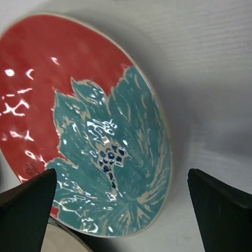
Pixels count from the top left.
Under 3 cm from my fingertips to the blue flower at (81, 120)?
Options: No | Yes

No

